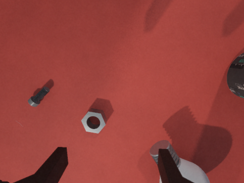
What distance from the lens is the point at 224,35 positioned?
17.8 centimetres

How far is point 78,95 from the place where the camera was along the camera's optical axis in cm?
20.4

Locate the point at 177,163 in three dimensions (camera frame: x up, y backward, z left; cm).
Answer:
(-7.7, -17.2, -5.9)

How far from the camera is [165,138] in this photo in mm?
207

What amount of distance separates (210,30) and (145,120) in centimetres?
12.3

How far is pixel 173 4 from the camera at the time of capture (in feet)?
0.58

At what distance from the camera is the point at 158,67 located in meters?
0.19

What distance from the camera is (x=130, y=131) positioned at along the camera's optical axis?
0.21 meters

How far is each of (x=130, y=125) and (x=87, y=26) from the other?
12.7 centimetres

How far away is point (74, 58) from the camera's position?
0.641ft

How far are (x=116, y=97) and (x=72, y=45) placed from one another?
7.7 cm

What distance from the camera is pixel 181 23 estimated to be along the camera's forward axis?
7.04 inches

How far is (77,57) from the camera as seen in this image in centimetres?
19.5

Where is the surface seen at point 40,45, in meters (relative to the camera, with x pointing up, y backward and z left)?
(0.053, -0.195, 0.093)

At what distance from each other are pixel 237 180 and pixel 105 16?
265 millimetres

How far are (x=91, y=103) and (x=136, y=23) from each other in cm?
10.6

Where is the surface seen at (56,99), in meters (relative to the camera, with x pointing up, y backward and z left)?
(-0.010, -0.208, 0.081)
